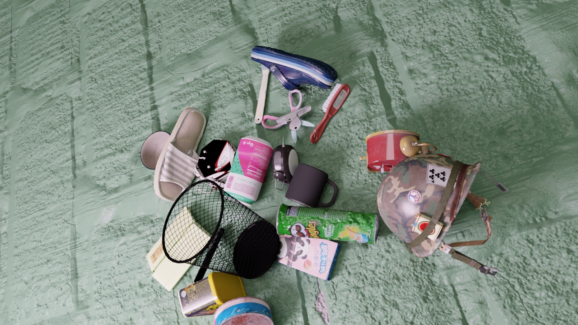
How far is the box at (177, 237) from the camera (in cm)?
108.9
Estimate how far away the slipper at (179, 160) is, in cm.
114.0
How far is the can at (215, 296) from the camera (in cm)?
97.0
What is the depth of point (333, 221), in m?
0.890
